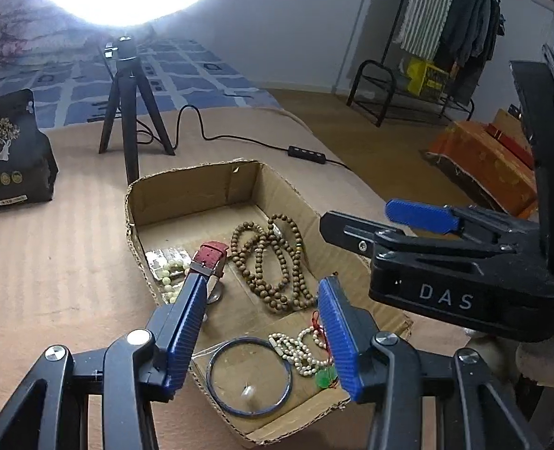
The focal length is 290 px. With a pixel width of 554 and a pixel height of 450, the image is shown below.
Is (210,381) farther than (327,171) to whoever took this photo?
No

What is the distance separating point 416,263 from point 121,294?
24.7cm

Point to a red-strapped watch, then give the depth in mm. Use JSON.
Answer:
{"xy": [212, 256], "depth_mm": 225}

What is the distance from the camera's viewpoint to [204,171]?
1.011 feet

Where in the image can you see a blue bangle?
[250, 377]

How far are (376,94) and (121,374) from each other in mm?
2576

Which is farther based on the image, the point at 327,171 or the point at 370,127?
the point at 370,127

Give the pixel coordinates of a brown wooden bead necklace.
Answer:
(274, 264)

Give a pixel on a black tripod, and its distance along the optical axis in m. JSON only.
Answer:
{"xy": [127, 117], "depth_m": 0.302}

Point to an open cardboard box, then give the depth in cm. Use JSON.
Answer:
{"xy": [184, 197], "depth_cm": 31.1}

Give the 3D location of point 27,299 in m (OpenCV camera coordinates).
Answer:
(-0.238, 0.078, 0.196)

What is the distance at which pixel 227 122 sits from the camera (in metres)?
0.539

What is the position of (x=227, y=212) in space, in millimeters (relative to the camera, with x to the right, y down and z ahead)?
(-59, -16, 346)

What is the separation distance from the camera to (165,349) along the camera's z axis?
7.3cm

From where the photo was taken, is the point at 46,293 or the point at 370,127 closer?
the point at 46,293

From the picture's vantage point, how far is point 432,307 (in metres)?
0.094

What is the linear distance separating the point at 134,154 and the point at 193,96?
1.248 ft

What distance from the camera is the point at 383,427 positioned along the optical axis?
5.2cm

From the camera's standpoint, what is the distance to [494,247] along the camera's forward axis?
106 mm

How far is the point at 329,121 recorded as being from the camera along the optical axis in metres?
1.572

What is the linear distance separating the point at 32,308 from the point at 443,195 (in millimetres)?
1544

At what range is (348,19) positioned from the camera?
63.61 inches
